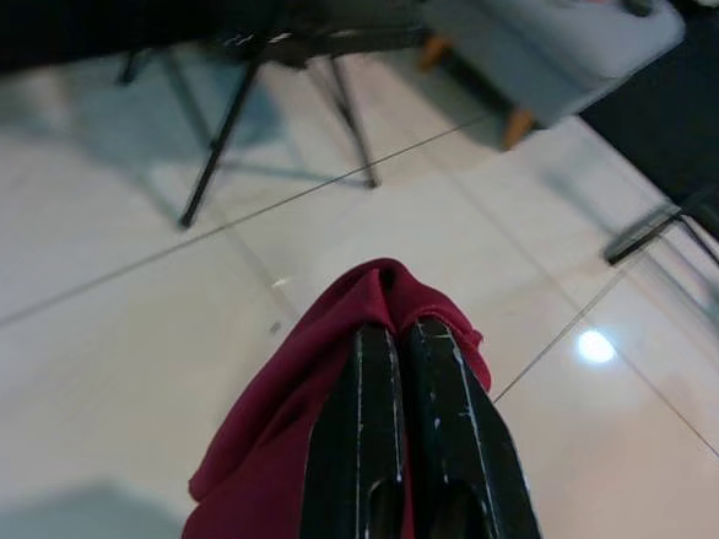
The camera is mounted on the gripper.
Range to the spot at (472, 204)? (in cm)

107 cm

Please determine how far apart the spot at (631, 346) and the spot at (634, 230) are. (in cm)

34 cm

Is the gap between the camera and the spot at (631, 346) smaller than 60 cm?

no

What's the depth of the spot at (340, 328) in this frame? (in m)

0.11 m

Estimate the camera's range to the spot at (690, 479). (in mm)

872 mm

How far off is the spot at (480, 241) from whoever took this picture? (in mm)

1020 mm

